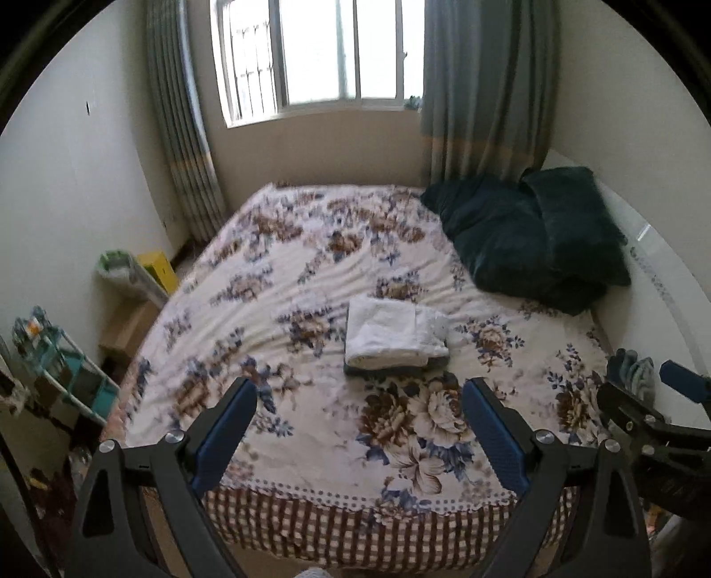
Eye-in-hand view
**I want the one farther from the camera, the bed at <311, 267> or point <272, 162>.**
Point <272, 162>

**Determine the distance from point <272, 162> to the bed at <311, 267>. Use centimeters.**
About 112.8 cm

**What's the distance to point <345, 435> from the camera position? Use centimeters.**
About 56.8 cm

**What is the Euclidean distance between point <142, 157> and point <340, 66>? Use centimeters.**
About 146.8 cm

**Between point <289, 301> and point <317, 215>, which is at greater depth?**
Point <317, 215>

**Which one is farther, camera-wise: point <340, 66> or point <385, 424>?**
Point <340, 66>

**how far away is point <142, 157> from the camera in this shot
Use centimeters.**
About 133.1 cm

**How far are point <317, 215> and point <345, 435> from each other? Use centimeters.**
About 99.0 cm

